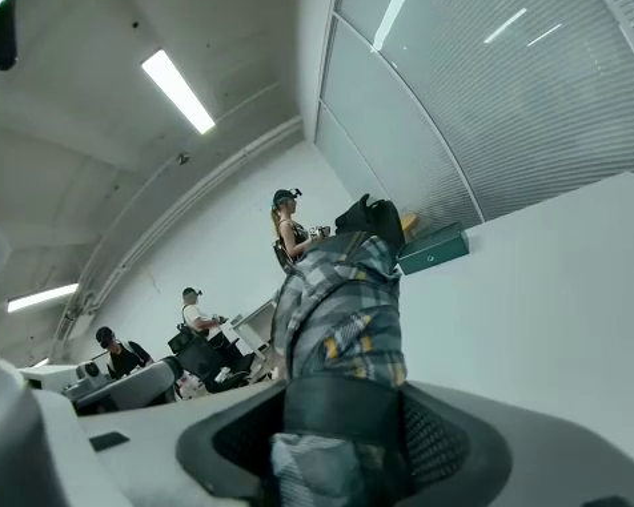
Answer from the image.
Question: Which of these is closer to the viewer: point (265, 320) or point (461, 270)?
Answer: point (461, 270)

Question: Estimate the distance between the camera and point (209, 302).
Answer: 313 cm

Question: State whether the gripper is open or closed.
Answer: It seems to be closed on something, though its jaws can't be seen clearly.

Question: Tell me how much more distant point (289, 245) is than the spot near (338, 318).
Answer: 145 cm

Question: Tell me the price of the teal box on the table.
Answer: Can't tell from the photo.

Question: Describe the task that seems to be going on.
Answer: Some plaid fabric seems to be being handled at a white table.

